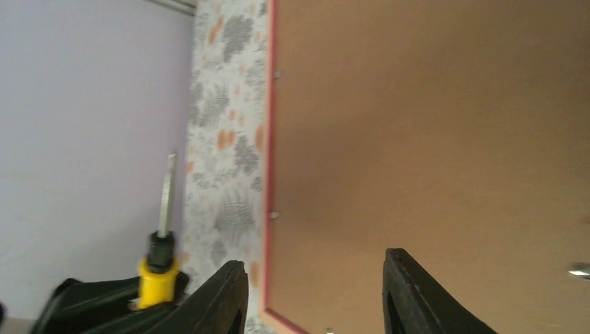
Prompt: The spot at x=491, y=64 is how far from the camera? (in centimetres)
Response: 18.4

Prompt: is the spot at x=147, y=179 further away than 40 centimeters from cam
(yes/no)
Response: Yes

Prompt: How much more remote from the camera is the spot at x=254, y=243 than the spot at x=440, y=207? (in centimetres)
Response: 22.6

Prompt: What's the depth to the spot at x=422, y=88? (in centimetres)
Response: 22.0

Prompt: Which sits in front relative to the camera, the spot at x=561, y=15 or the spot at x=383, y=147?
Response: spot at x=561, y=15

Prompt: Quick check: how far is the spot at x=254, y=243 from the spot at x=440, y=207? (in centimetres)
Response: 28.9

